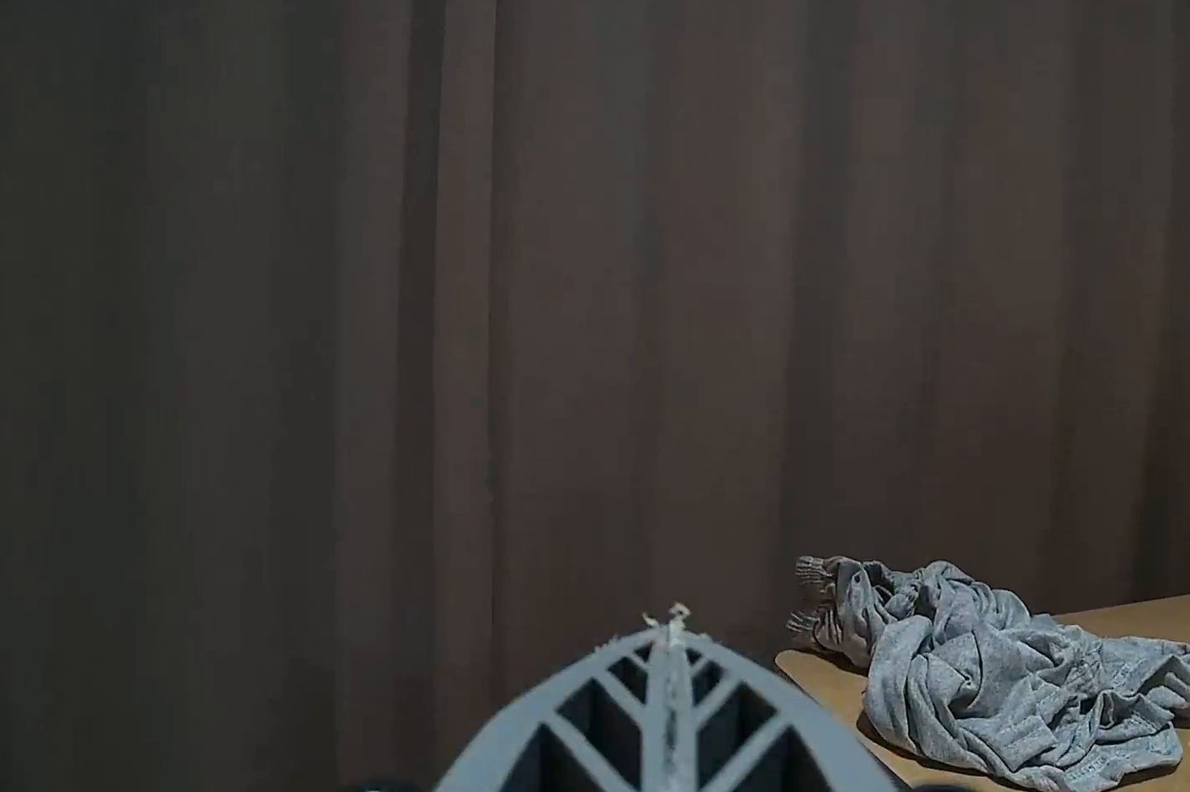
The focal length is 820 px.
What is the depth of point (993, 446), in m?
1.22
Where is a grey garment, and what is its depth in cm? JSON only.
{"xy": [986, 684], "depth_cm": 39.9}
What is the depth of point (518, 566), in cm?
98.5
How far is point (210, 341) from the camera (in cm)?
84.9
